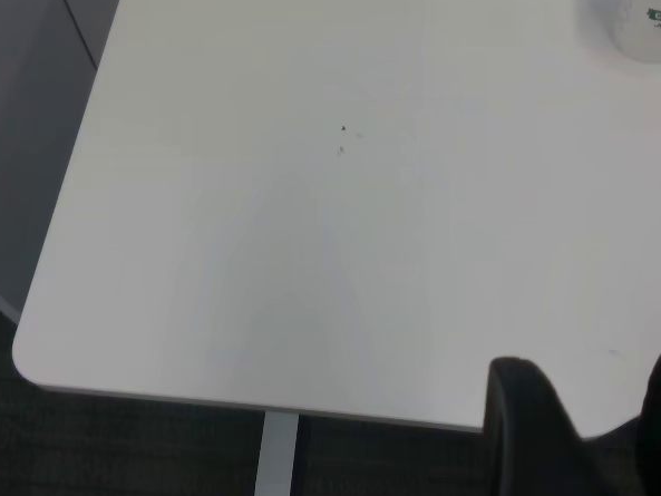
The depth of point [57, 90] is 1049 millimeters.
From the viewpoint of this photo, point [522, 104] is 573 millimeters away.
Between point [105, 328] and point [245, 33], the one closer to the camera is point [105, 328].
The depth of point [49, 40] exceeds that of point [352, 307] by 512 millimeters.
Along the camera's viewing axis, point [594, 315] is 491 millimeters out.
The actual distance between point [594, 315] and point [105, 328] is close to 352 millimeters.
